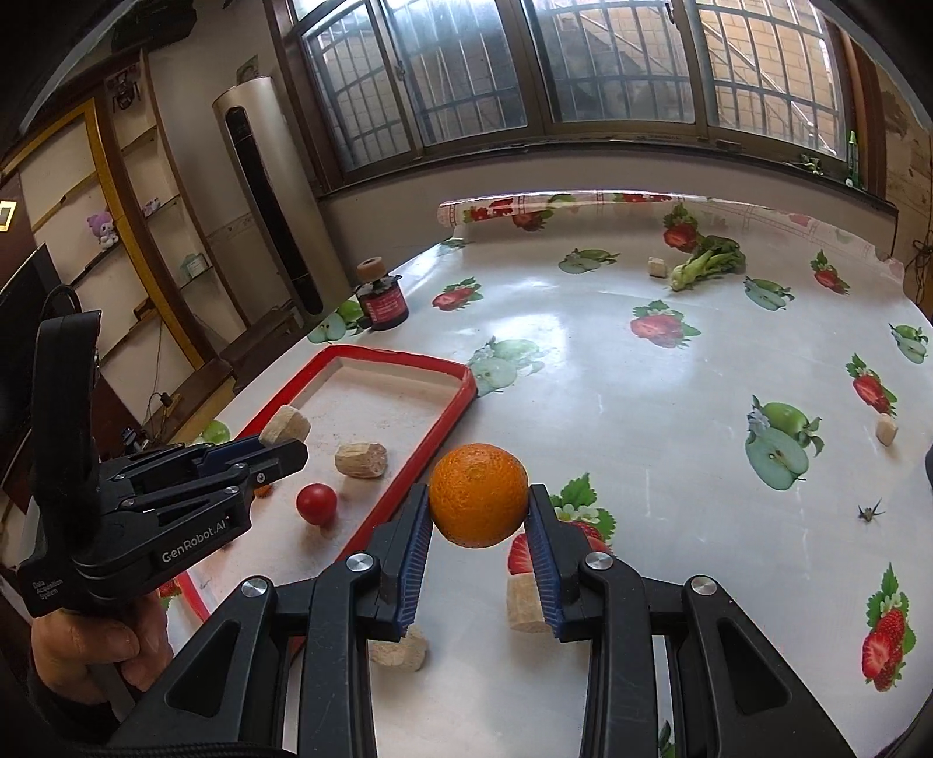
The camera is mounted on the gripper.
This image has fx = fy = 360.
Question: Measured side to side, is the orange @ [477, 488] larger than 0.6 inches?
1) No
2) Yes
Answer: 2) Yes

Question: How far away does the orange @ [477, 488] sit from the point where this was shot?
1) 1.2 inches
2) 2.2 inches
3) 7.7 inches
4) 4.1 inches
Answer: 4) 4.1 inches

